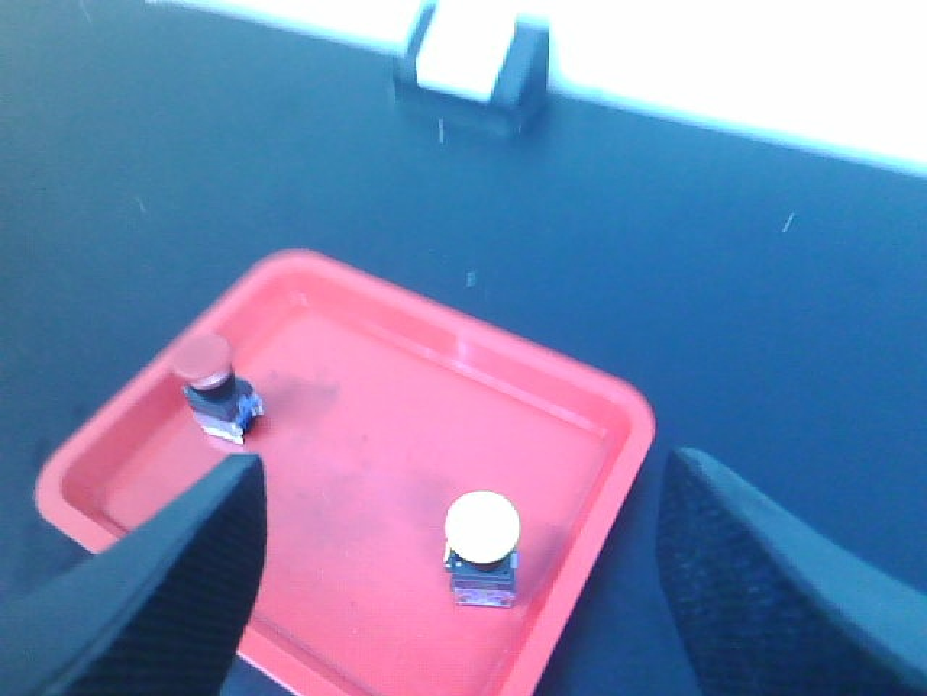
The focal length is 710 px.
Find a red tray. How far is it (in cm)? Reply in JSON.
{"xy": [403, 405], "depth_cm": 51.8}
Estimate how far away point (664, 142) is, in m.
0.731
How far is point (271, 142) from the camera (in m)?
0.755
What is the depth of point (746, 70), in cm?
69.9
